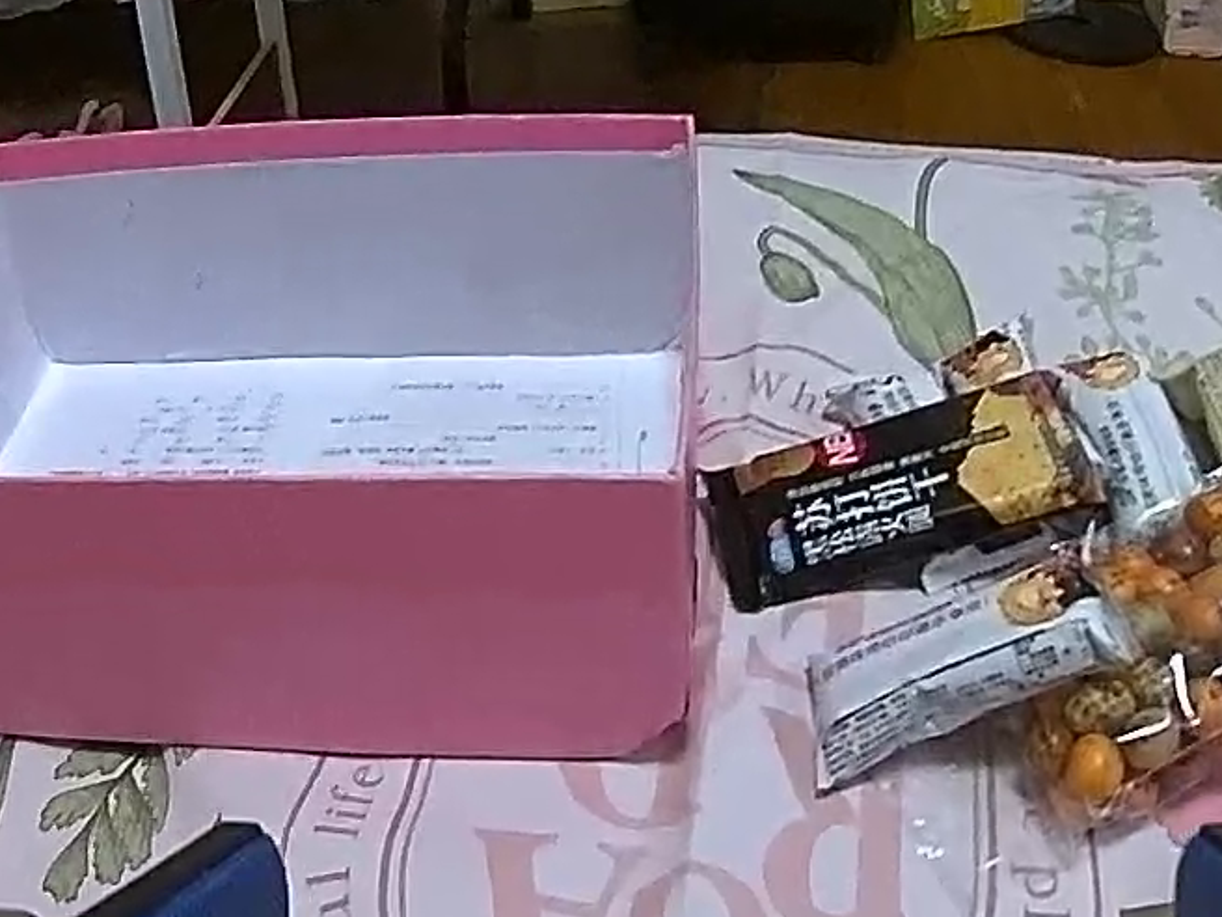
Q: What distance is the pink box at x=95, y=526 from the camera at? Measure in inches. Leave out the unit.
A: 13.8
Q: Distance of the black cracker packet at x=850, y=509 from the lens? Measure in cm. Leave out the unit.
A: 46.1
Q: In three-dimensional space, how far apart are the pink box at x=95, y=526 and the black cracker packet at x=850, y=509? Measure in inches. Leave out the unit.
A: 9.4
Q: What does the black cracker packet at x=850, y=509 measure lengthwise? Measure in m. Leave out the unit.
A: 0.127
